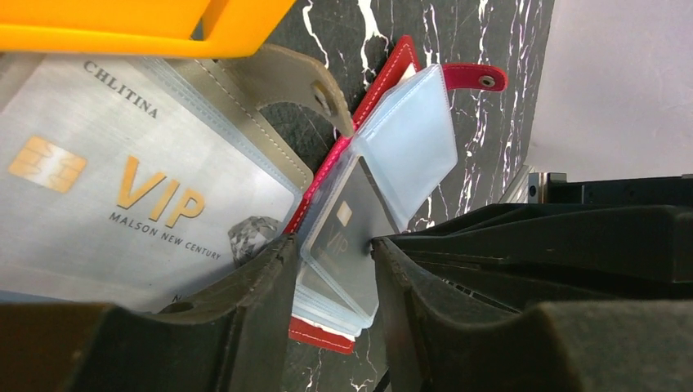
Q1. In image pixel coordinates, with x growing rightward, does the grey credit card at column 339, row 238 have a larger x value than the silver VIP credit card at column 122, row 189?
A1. yes

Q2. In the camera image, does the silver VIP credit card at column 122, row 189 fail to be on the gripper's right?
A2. yes

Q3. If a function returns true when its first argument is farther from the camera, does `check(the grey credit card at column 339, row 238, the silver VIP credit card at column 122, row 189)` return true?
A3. yes

